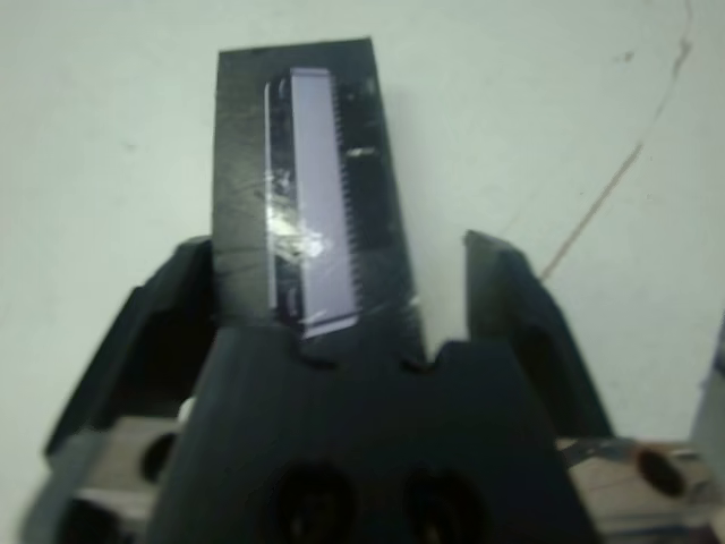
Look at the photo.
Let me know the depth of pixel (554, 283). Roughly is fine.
0.11 metres.
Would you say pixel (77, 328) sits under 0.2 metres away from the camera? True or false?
True.
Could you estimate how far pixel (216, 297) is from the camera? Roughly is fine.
0.08 metres.
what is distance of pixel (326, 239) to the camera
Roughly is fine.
0.09 metres.
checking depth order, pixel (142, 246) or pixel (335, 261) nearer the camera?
Pixel (335, 261).
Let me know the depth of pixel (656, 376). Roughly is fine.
0.10 metres.
